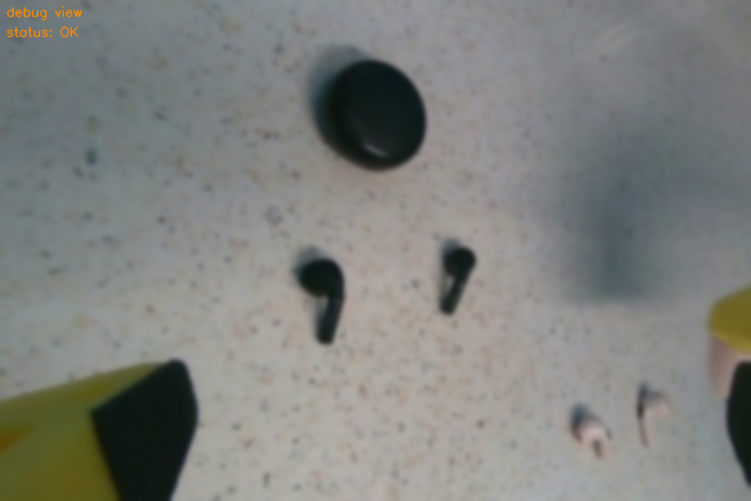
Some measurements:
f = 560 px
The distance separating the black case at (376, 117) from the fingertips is 0.16m.
